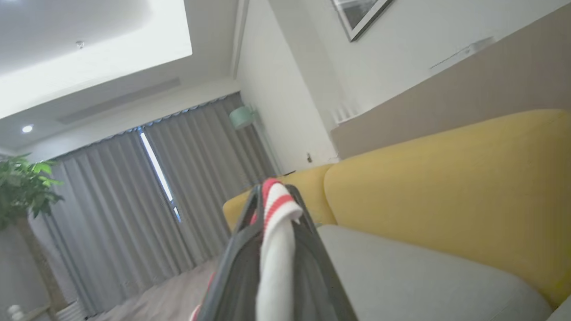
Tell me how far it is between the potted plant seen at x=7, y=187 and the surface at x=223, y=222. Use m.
roughly 2.28 metres
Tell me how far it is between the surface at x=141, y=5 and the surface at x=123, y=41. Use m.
roughly 0.46 metres
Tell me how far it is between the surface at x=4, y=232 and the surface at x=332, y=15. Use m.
roughly 3.60 metres
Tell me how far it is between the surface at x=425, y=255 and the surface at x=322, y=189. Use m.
roughly 0.87 metres
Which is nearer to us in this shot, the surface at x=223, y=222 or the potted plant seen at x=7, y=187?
the potted plant seen at x=7, y=187
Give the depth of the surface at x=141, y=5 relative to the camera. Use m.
roughly 2.03 metres
